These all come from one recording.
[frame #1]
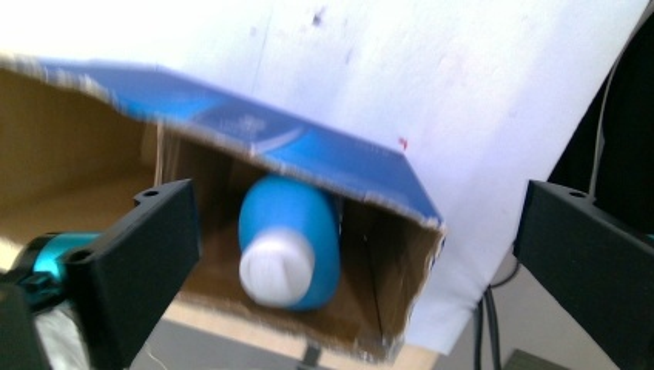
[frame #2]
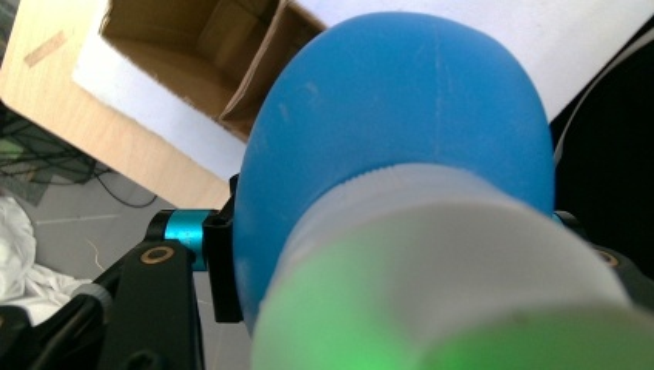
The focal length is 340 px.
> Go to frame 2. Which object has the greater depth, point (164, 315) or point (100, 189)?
point (100, 189)
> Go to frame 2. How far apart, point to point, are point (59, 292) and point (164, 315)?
166.1 centimeters
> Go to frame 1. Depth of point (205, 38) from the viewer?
30.3 centimeters
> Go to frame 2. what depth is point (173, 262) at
8.5 centimeters
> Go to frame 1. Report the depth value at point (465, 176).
32.6 centimeters
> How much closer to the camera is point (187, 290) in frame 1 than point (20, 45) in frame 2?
20.9 centimeters
